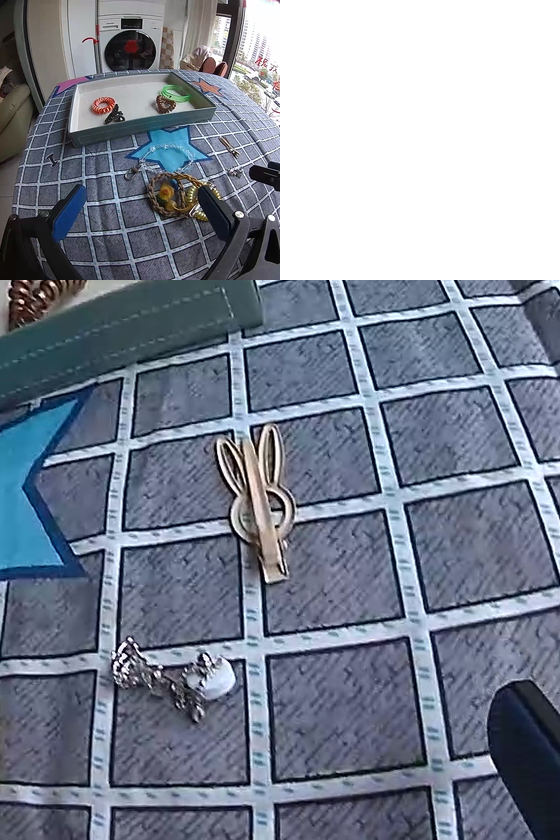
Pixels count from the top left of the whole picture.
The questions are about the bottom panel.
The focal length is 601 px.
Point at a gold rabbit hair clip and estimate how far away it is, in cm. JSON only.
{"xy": [263, 499], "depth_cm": 17.7}
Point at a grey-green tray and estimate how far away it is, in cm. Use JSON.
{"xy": [96, 340], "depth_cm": 21.8}
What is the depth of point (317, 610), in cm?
15.8
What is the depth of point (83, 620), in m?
0.175
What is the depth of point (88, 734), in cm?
15.4
